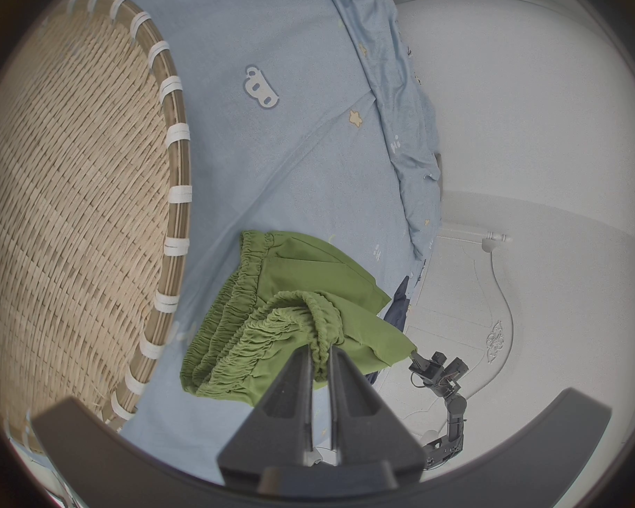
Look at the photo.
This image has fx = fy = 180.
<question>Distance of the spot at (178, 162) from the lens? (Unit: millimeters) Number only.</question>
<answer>66</answer>
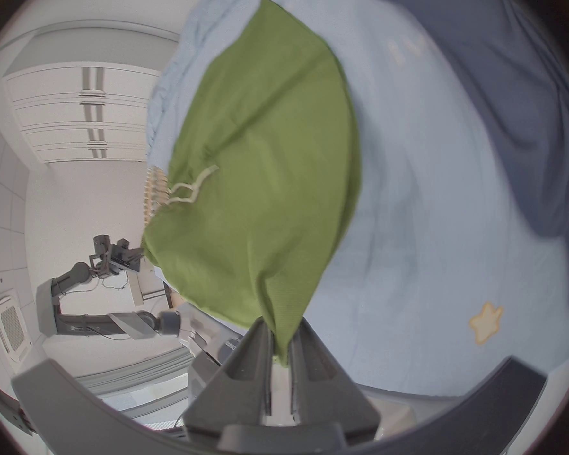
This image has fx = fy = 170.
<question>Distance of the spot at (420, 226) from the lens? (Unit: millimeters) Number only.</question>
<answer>109</answer>
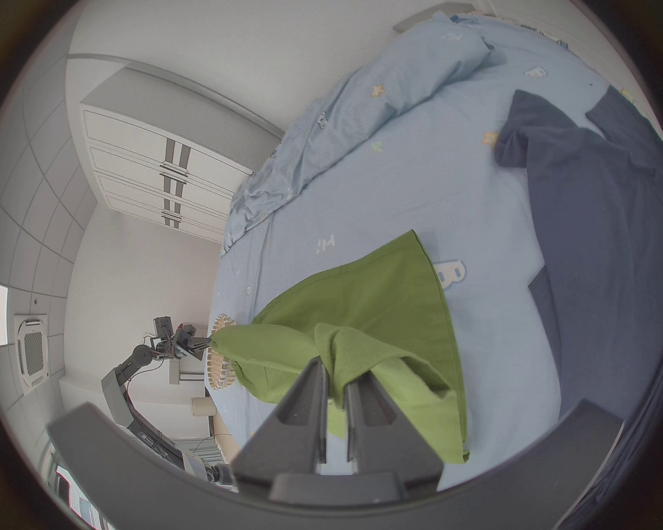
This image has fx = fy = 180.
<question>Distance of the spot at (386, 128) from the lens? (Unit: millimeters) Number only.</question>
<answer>321</answer>
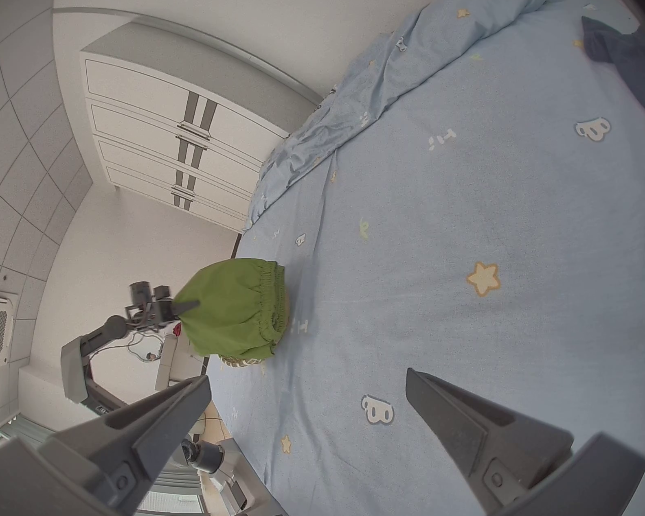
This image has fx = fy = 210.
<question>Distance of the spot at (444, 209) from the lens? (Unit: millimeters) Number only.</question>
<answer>265</answer>
